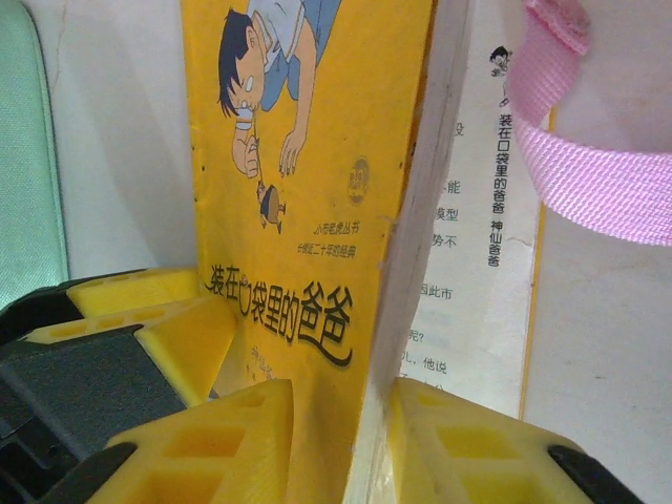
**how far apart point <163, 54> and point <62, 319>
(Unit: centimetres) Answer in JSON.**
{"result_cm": 13.1}

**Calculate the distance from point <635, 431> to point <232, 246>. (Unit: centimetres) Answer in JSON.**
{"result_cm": 14.0}

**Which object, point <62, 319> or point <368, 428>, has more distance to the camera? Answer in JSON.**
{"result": "point <62, 319>"}

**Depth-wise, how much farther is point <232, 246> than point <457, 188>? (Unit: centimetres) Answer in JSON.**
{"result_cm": 2.8}

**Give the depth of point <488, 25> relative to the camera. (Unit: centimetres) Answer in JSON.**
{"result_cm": 11.5}

